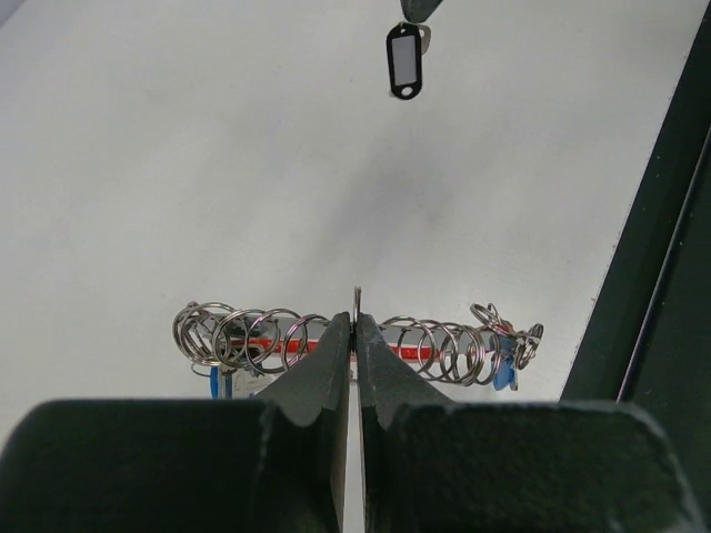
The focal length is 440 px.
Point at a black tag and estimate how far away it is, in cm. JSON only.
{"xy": [403, 41], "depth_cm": 26.7}
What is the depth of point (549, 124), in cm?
35.5
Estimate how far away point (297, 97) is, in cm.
40.4
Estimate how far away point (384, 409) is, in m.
0.072
